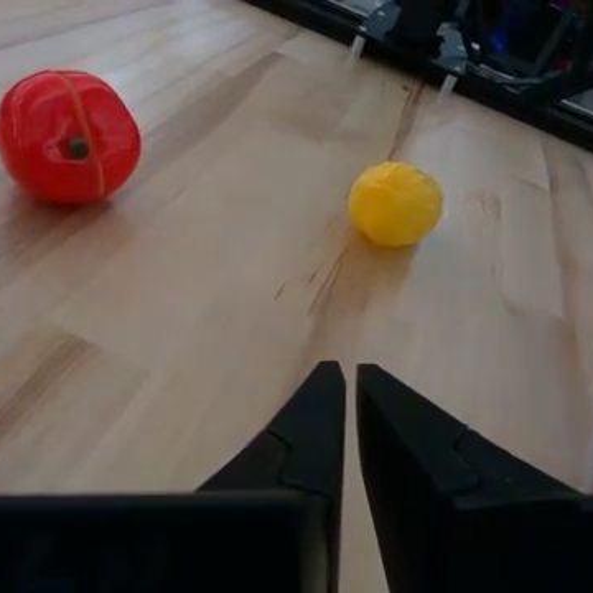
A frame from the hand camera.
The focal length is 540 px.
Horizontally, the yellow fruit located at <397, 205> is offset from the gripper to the right.
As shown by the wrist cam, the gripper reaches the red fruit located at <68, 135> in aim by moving up.
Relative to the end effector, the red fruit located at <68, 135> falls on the left.
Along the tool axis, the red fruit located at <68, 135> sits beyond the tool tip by 13.2 cm.
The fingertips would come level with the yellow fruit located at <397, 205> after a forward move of 18.4 cm.
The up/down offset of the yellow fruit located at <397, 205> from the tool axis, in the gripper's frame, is 0.8 cm up.
